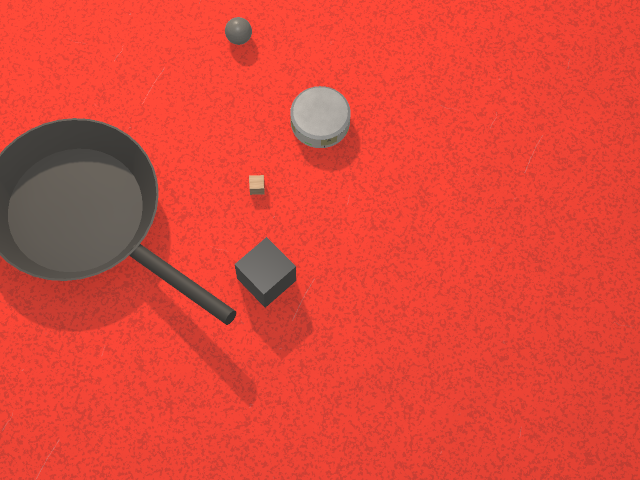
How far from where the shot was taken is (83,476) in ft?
4.660

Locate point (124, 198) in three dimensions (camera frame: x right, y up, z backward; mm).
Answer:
(-272, 58, -1557)

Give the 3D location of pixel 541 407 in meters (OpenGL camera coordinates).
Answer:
(0.289, -0.219, -1.460)

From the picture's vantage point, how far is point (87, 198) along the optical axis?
1556 mm

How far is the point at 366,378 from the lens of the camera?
4.827 feet

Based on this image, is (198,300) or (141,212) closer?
(198,300)

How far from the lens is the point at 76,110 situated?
5.284 feet

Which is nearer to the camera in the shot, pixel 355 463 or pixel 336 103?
pixel 355 463

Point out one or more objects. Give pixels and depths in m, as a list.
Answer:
- can [320, 117]: 1.572 m
- pan [83, 206]: 1.552 m

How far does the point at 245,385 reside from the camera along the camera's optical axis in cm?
146.6

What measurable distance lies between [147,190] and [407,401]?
0.457 meters

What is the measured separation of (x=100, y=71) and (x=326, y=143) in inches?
13.88

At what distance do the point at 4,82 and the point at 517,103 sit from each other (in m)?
0.746

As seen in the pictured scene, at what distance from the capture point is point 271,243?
1.478m

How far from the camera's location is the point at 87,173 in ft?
5.151

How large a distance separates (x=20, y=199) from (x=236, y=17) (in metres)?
0.406

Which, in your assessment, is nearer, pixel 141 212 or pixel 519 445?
pixel 519 445

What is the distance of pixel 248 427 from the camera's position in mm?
1446
